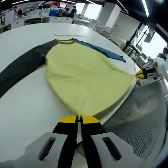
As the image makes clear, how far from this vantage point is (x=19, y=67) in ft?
0.600

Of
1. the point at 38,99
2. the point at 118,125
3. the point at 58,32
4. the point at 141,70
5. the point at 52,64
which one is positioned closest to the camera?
the point at 38,99

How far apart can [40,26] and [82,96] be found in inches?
32.81

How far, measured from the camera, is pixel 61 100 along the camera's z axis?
182mm

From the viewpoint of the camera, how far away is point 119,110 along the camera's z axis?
23.6cm

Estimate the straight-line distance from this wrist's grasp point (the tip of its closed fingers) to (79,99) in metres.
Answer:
0.058

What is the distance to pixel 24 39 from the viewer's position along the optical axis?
0.294m

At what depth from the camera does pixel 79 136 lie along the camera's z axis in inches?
5.64

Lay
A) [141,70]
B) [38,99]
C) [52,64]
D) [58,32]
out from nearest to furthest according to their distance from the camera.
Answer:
[38,99] → [52,64] → [141,70] → [58,32]

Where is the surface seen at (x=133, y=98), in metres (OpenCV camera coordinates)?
(0.244, 0.073, 0.302)

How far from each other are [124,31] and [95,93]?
5298 millimetres

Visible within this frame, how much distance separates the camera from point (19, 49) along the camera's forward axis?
9.12 inches

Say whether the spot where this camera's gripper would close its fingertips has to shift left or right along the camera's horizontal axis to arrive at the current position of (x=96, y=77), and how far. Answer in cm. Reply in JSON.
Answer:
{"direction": "right", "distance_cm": 5.8}

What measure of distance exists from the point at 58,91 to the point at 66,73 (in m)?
0.068

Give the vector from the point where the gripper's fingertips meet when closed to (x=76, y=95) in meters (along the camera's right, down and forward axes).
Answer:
(-0.008, -0.020, 0.062)

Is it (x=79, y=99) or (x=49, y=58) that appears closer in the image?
(x=79, y=99)

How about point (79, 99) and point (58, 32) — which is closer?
point (79, 99)

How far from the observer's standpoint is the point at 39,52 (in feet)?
0.839

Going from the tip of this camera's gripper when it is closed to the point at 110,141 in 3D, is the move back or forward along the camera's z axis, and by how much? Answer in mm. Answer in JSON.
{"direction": "back", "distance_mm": 71}

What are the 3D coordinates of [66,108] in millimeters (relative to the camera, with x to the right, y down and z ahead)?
(-44, 61, 175)

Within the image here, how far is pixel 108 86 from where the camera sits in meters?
0.256

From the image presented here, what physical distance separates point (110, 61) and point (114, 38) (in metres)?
5.151

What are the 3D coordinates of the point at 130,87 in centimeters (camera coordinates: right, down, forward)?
(25.1, 1.7, 34.3)

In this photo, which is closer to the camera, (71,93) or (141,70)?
(71,93)

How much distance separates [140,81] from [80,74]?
472 millimetres

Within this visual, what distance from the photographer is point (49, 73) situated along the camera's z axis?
211 mm

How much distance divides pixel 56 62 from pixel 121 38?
523.8 centimetres
